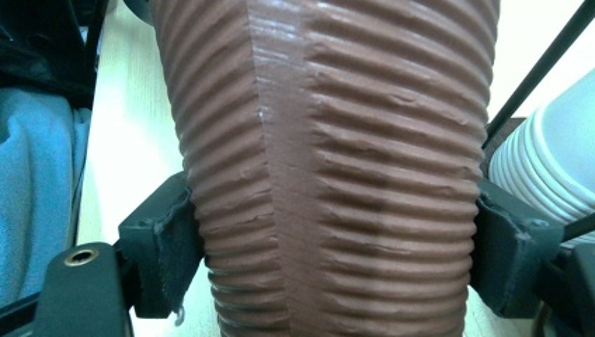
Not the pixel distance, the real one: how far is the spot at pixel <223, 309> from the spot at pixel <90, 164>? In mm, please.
201 millimeters

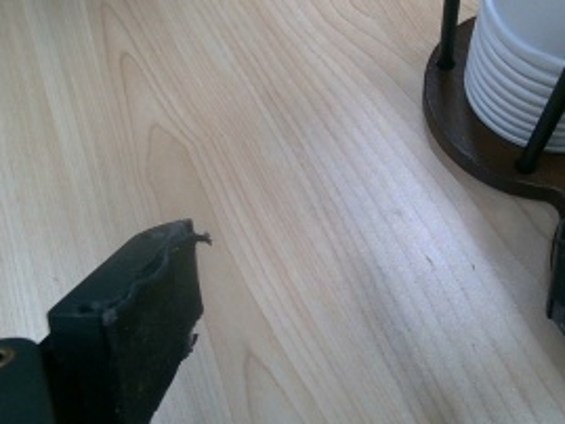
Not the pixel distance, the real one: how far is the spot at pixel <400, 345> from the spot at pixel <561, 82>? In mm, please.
105 millimeters

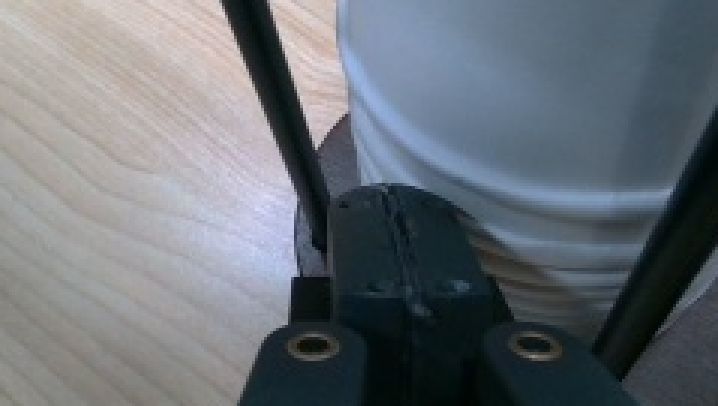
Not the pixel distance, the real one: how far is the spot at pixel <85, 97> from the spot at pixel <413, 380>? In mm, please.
164 millimeters

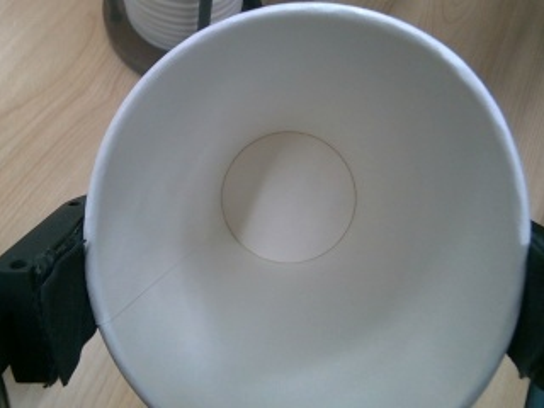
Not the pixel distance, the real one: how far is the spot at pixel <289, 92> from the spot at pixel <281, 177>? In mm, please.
39 millimeters

